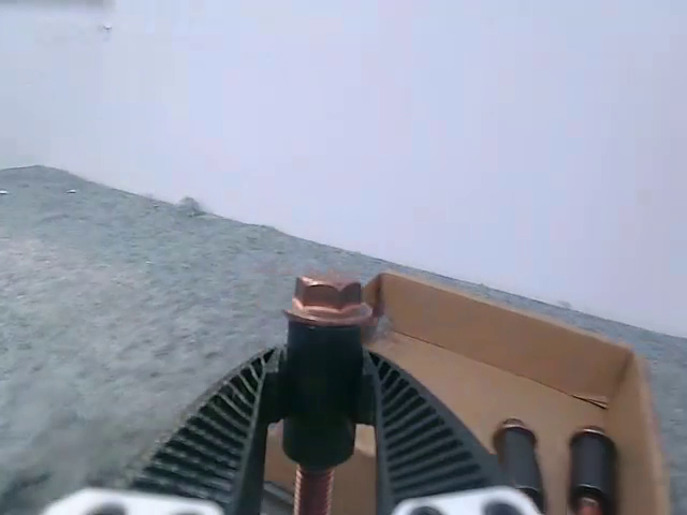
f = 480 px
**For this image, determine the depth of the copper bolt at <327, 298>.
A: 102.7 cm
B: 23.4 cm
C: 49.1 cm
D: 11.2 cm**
D

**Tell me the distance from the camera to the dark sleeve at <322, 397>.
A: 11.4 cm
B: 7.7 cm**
A

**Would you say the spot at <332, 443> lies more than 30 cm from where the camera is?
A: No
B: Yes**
A

